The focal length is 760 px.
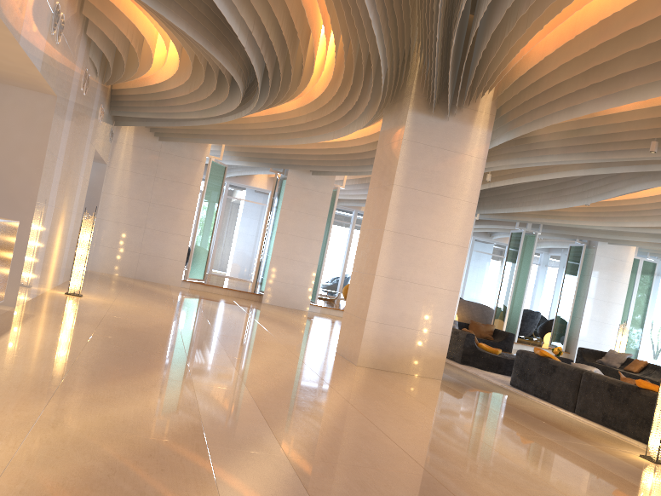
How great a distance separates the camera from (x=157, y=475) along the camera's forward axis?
12.6ft

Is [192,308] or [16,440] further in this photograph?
[192,308]

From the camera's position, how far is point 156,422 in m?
4.94

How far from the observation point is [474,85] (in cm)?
1004

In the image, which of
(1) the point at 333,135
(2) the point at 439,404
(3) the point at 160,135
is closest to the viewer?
(2) the point at 439,404

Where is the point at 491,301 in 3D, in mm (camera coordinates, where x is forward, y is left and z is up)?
(29213, -6284, -2075)

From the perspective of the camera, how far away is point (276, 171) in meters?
20.0

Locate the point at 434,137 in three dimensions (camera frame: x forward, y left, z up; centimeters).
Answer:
(1033, -142, 150)

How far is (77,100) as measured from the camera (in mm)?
11127

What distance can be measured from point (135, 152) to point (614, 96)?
13487 mm

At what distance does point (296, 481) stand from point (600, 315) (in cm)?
1922

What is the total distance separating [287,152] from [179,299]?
5.06 metres

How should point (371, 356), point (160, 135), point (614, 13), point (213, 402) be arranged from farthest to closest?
1. point (160, 135)
2. point (371, 356)
3. point (614, 13)
4. point (213, 402)

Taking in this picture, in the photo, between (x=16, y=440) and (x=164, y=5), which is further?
(x=164, y=5)

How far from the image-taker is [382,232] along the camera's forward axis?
1024 cm

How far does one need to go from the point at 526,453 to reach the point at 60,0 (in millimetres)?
6649

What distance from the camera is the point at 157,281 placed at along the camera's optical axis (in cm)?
1918

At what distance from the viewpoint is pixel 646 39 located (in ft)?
22.4

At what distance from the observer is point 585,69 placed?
7848 mm

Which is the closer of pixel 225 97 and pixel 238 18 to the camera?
pixel 238 18

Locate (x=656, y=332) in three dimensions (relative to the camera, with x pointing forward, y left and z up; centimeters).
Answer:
(2236, -977, -254)

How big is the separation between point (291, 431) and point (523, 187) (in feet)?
42.3

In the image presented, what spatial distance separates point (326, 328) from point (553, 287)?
15790 millimetres
